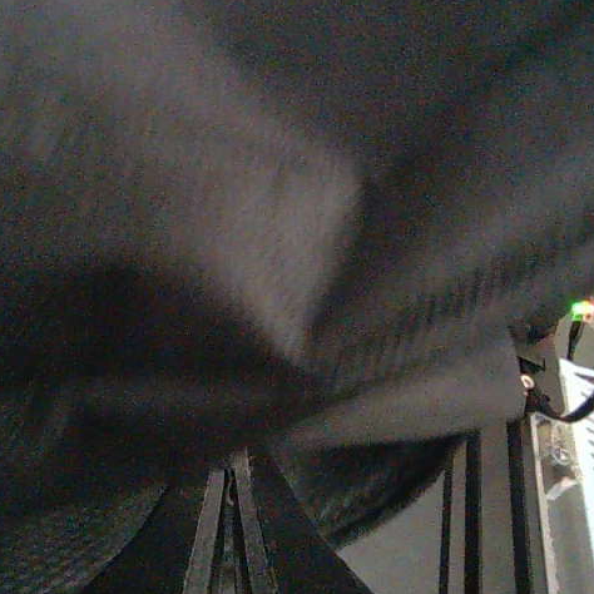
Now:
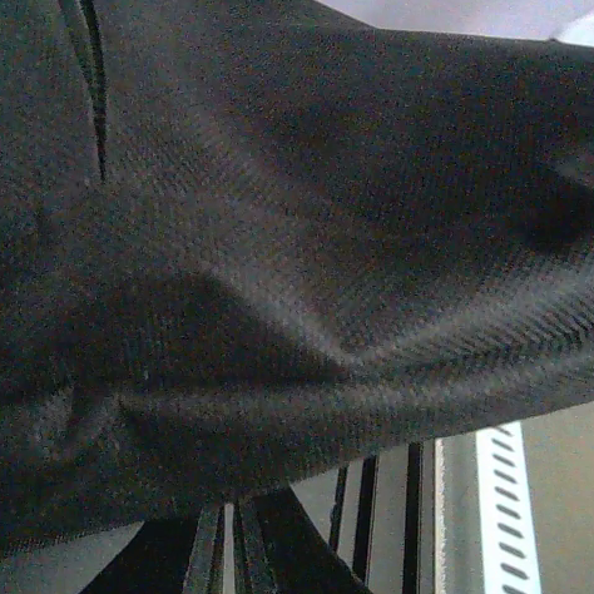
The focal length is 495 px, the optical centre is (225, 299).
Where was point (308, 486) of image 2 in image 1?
[410, 579]
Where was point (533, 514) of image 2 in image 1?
out of view
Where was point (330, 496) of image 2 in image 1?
[433, 591]
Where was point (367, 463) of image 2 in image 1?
[470, 555]
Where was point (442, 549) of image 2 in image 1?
out of view
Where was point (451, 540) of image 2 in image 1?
out of view
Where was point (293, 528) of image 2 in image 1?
on the gripper
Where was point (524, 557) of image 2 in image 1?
out of view
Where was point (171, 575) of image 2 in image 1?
on the gripper
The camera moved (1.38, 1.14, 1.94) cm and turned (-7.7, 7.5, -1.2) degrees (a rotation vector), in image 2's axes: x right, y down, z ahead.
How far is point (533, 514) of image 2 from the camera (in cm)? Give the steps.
Same point in image 1: out of view, so can't triangulate
Depth ≈ 29.7 cm
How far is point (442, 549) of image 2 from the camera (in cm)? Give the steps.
Same point in image 1: out of view, so can't triangulate
Depth ≈ 26.0 cm
